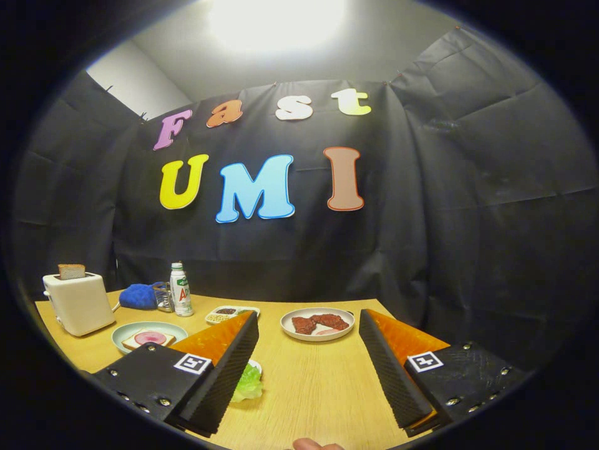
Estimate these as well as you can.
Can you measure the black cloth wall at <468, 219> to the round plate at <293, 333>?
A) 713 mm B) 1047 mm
A)
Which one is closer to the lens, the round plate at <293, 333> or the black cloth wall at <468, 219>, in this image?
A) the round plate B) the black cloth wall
A)
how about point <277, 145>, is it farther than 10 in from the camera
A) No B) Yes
B)
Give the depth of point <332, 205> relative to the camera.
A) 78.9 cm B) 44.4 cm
A)
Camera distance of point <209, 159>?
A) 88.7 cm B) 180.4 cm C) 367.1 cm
A)
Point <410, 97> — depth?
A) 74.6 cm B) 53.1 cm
A)
